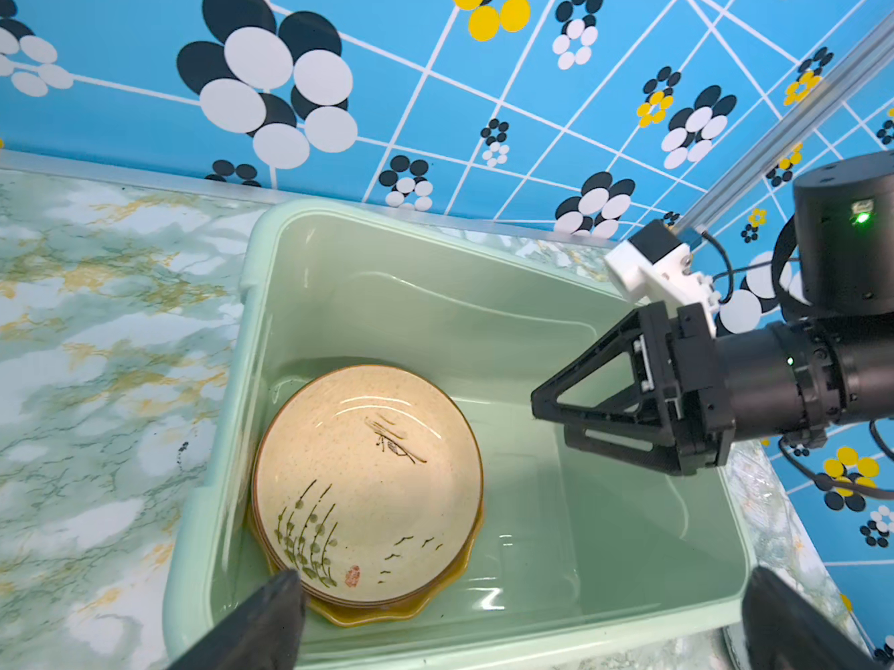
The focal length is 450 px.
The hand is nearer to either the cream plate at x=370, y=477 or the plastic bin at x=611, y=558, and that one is the cream plate.
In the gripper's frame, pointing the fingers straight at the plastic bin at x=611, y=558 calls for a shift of 3.7 inches to the right and 11.4 inches down.
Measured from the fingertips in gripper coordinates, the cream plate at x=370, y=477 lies 4.8 inches to the left, 7.2 inches down and 9.0 inches forward.
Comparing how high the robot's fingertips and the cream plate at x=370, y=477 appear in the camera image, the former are lower.
